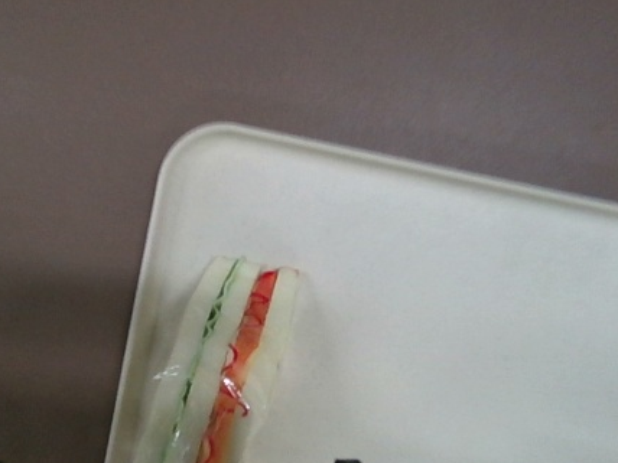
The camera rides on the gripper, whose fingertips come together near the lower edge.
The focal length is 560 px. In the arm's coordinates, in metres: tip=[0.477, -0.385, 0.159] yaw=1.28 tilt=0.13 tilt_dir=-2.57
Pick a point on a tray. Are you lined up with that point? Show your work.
Tray: pixel (468, 377)
Going straight down, the gripper lands at: (238, 368)
Gap right in the image ≈ 0.122 m
Gap up in the image ≈ -0.013 m
Image right, in the arm's axes = (cos(yaw), sin(yaw)) = (cos(1.28), sin(1.28)) = (0.287, 0.958)
Image up, in the arm's axes = (-sin(yaw), cos(yaw)) = (-0.958, 0.287)
Move = gap right × image right + gap up × image up = 0.122 × (0.287, 0.958) + (-0.013) × (-0.958, 0.287) = (0.047, 0.113) m
New position = tip + move = (0.477, -0.385) + (0.047, 0.113) = (0.524, -0.272) m
Length of the move = √(0.047² + 0.113²) = 0.122 m
Lined up (within 0.02 m)? 0.122 ≥ 0.02, so no
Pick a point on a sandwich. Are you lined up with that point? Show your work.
Sandwich: pixel (210, 406)
Going straight down, the gripper lands at: (238, 368)
Gap right in the image ≈ -0.013 m
Gap up in the image ≈ -0.017 m
Image right, in the arm's axes = (cos(yaw), sin(yaw)) = (cos(1.28), sin(1.28)) = (0.287, 0.958)
Image up, in the arm's axes = (-sin(yaw), cos(yaw)) = (-0.958, 0.287)
Move = gap right × image right + gap up × image up = -0.013 × (0.287, 0.958) + (-0.017) × (-0.958, 0.287) = (0.013, -0.017) m
New position = tip + move = (0.477, -0.385) + (0.013, -0.017) = (0.490, -0.402) m
Length of the move = √(0.013² + (-0.017)²) = 0.021 m
Lined up (within 0.02 m)? 0.021 ≥ 0.02, so no
